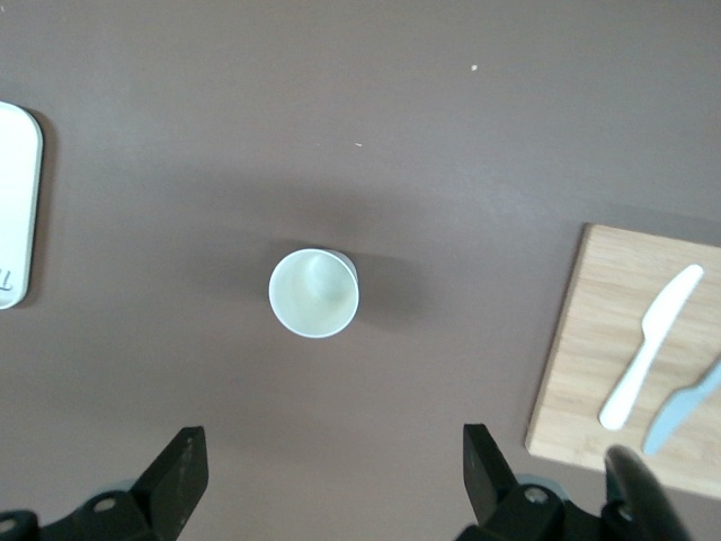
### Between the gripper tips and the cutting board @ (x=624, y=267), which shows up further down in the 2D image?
The gripper tips.

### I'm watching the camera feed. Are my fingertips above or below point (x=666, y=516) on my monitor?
Above.

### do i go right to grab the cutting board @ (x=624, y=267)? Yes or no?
Yes.

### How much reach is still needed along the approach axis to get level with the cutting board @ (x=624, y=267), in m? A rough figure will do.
0.24 m.

